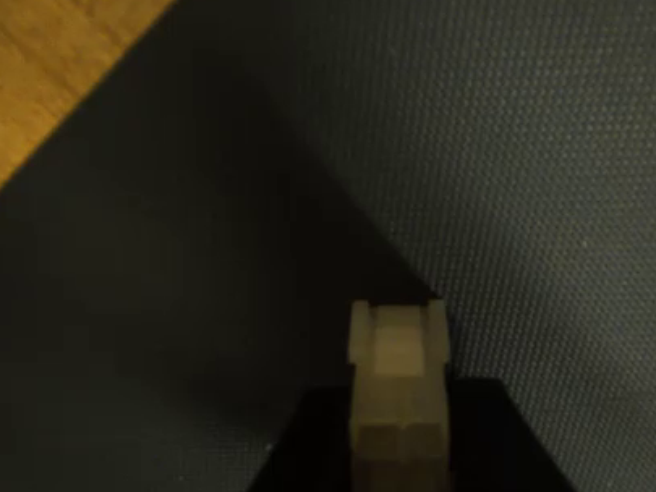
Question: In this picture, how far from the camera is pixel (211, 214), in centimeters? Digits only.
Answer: 12.7

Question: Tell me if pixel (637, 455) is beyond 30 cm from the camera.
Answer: no

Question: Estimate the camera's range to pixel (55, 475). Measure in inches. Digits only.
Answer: 5.8

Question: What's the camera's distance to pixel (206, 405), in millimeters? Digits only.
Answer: 140

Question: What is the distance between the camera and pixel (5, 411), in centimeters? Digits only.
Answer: 14.3

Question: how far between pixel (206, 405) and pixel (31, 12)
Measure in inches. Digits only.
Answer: 2.2

